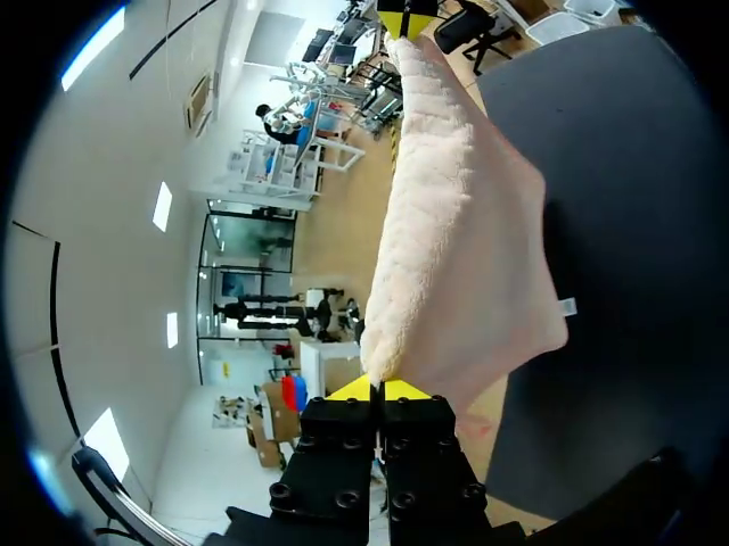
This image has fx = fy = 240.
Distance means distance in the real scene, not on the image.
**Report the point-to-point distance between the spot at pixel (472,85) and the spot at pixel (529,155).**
1.54m

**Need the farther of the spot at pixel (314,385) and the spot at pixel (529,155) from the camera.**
the spot at pixel (314,385)

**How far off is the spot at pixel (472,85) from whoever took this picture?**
1.26m

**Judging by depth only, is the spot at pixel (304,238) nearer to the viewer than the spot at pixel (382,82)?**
no

